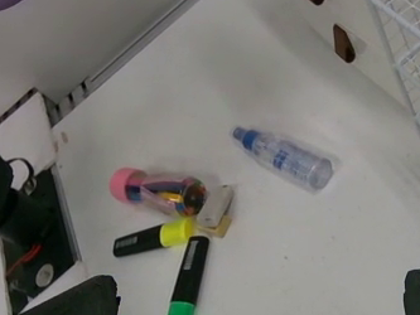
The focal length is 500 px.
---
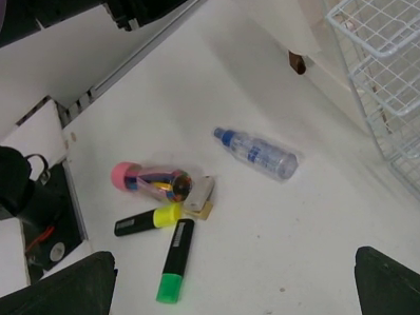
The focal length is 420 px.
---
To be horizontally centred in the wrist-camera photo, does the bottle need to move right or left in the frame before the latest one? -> left
